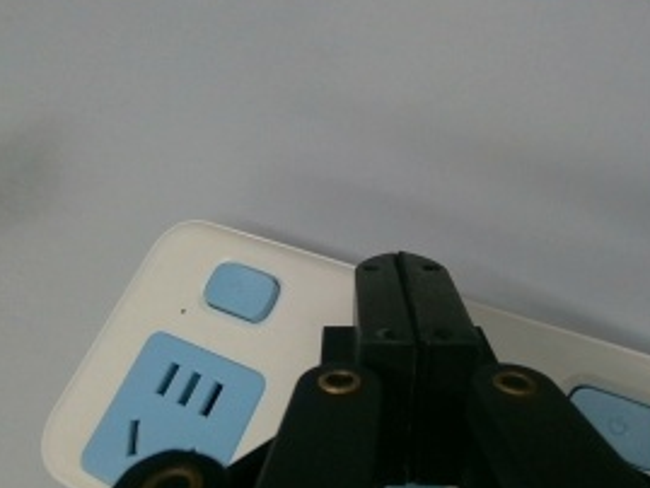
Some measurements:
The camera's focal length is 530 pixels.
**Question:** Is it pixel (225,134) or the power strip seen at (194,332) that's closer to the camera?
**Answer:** power strip seen at (194,332)

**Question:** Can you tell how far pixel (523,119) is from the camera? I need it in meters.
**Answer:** 0.165

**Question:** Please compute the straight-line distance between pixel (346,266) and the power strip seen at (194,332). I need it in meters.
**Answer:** 0.039

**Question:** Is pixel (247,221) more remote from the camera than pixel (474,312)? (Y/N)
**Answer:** Y

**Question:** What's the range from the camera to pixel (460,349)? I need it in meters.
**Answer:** 0.073

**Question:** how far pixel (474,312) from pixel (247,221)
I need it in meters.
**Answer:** 0.100

